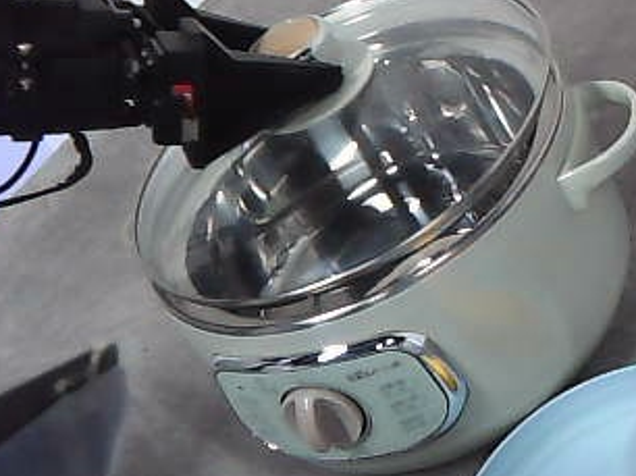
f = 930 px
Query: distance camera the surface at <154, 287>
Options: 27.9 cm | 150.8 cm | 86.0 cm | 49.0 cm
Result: 49.0 cm
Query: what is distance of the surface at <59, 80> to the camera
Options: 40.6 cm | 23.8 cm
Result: 40.6 cm
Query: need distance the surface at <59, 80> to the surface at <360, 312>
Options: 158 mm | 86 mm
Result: 158 mm
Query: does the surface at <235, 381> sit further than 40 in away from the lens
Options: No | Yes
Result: No
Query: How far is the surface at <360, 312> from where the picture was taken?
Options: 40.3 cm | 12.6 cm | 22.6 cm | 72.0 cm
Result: 40.3 cm
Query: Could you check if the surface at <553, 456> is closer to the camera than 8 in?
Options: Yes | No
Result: No
